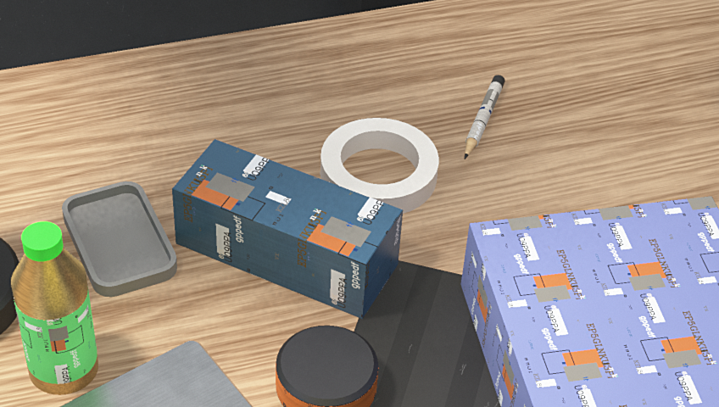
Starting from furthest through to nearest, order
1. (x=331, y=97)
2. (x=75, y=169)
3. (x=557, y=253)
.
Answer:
(x=331, y=97) → (x=75, y=169) → (x=557, y=253)

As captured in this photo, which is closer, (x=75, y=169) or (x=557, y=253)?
(x=557, y=253)

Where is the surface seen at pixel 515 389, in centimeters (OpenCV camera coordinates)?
(12.5, 14.9, 112.6)

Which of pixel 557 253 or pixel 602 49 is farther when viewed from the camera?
pixel 602 49

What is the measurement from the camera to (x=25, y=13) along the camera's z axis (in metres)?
2.746

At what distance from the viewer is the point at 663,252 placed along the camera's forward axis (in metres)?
1.200

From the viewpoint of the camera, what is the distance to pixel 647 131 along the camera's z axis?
1433 mm

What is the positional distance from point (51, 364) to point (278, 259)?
220mm

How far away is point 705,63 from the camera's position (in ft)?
4.976

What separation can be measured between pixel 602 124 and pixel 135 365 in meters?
0.549

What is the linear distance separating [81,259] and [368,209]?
26.4cm

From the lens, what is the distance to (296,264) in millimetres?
1231

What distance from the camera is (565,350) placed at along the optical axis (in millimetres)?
1118

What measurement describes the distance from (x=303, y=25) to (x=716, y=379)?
2.108 ft

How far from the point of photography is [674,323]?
1143mm

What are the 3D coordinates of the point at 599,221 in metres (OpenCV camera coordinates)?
(0.209, 0.016, 1.222)

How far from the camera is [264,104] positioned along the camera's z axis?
143.7cm

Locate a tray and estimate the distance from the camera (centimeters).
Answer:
(119, 238), 129.1 centimeters
